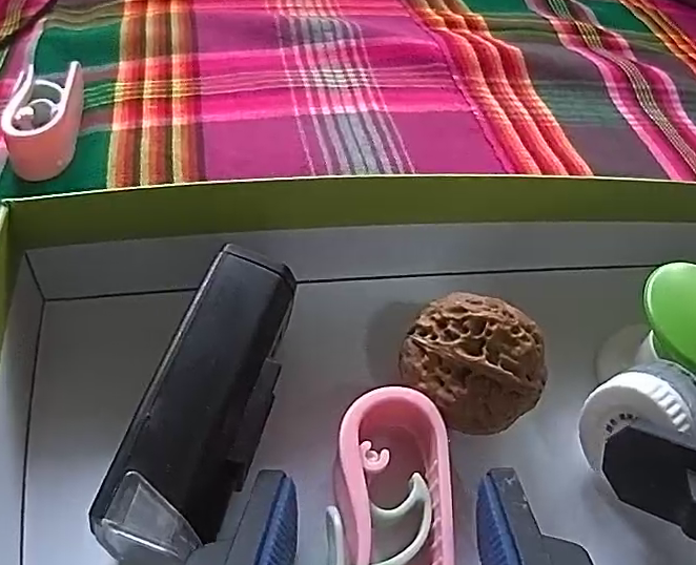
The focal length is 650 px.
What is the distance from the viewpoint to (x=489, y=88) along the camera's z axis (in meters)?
0.24

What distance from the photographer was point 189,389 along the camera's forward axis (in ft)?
0.37

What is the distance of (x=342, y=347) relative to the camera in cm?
15.5

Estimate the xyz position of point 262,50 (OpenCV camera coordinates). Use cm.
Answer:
(-3.4, -9.0, 23.8)

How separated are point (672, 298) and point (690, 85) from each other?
0.18 metres

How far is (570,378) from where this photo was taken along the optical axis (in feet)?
0.51

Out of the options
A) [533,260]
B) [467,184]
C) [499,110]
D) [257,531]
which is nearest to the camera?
[257,531]

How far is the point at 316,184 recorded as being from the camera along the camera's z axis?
14.3 centimetres

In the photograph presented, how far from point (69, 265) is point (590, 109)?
20.1cm

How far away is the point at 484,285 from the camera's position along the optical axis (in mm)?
172

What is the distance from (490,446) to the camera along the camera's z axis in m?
0.14

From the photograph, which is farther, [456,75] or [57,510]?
[456,75]

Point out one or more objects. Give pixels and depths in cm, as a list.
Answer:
- tray [385, 200]: 14.9 cm

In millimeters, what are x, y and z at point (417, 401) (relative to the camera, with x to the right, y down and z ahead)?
(14, 24, 128)

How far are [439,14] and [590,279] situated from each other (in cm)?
16.0

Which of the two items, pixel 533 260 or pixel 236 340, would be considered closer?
pixel 236 340

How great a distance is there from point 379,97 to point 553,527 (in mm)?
158

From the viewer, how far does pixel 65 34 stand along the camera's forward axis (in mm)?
237
